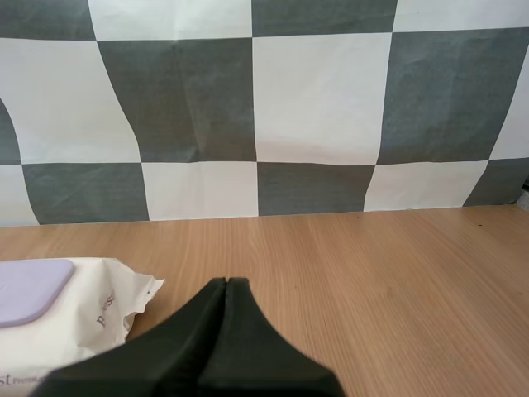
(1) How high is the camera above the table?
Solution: approx. 9 in
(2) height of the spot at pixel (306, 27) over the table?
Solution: approx. 10 in
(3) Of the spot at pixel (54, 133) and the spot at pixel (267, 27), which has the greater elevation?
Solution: the spot at pixel (267, 27)
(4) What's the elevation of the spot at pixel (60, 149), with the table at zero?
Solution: approx. 4 in
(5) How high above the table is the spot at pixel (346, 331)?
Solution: approx. 0 in
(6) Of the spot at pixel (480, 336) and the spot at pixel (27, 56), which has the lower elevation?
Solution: the spot at pixel (480, 336)
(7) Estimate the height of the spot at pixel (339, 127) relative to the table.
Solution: approx. 5 in
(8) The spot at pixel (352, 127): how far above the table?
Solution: approx. 5 in
